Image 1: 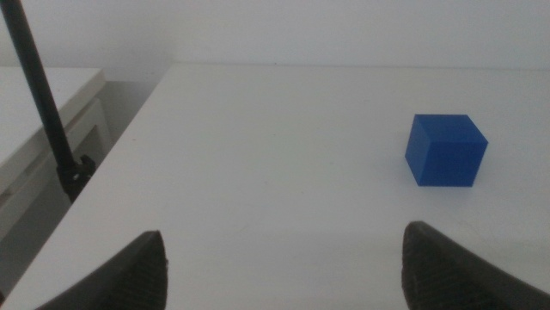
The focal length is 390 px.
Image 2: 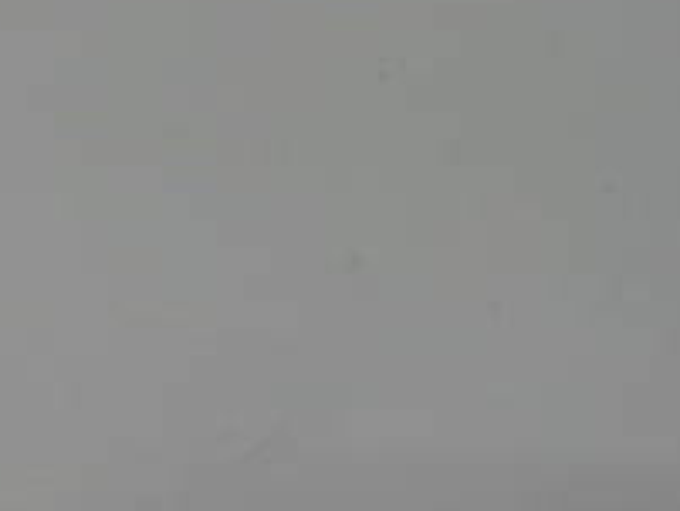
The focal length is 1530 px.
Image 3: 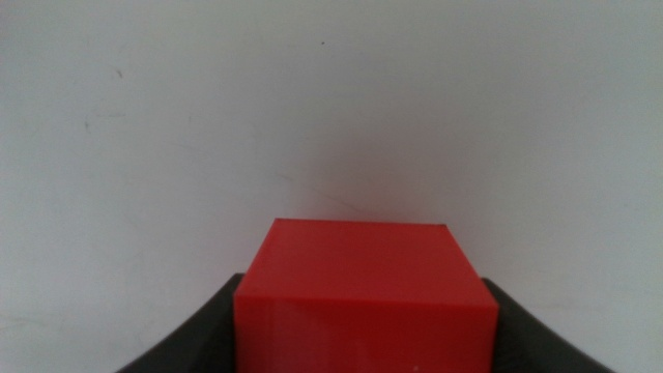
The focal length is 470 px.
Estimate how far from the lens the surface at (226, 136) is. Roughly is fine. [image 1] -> 442 millimetres
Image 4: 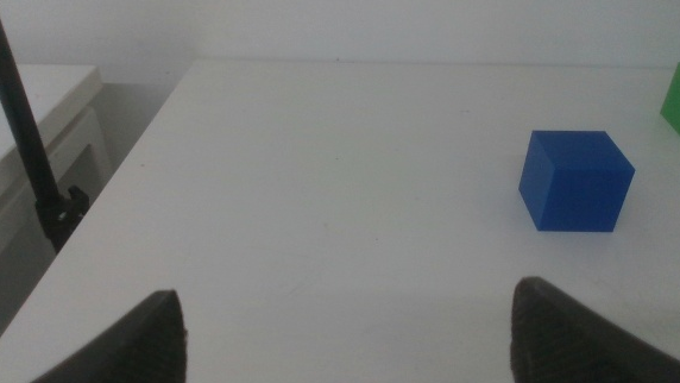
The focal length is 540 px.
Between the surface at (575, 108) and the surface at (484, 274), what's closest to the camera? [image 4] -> The surface at (484, 274)
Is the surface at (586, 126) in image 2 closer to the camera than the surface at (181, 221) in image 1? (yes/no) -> No
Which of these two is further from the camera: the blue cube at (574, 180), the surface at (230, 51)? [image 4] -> The surface at (230, 51)
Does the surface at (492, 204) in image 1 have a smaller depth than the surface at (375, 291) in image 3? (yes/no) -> No
